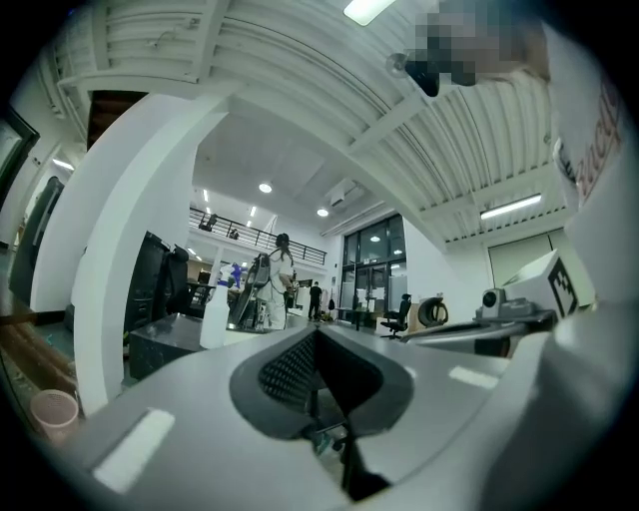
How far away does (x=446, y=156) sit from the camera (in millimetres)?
1290

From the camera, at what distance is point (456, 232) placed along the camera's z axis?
2755 mm

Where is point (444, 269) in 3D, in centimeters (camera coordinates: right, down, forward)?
(323.7, 39.4, 325.7)

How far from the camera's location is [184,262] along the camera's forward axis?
143.7 cm

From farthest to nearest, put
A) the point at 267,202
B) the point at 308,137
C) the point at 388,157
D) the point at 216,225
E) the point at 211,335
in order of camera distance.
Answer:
the point at 267,202 > the point at 216,225 > the point at 388,157 > the point at 308,137 > the point at 211,335

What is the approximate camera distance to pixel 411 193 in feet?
6.709

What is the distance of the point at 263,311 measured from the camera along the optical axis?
2.839ft

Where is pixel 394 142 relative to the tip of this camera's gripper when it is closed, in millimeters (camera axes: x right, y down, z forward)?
(822, -1309, 1234)

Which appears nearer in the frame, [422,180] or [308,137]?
[308,137]

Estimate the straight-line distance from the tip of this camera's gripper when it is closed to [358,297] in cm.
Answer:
614.6

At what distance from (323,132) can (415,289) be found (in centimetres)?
426.9

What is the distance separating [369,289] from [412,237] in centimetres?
247.0

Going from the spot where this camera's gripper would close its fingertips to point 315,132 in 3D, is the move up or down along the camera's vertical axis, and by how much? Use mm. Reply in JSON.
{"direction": "up", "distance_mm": 1246}

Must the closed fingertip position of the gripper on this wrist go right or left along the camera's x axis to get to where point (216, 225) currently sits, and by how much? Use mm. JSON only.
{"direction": "left", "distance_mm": 3789}

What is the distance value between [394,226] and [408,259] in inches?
62.00

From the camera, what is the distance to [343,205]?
5.534m

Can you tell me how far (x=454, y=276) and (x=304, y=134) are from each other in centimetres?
430.8

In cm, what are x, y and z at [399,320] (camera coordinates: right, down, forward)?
(173.2, 144.1, 290.5)

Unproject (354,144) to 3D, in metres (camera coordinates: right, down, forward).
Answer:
(0.381, -1.216, 1.414)

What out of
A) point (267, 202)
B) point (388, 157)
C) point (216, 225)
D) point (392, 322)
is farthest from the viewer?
point (267, 202)

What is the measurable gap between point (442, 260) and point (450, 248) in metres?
0.405

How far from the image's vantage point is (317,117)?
1223mm

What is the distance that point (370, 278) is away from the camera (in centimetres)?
556.7

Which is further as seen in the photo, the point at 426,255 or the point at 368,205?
the point at 368,205

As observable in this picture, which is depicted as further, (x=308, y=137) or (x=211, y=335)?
(x=308, y=137)

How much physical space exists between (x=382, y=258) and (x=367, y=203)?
210.6cm

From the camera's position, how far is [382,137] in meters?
1.233
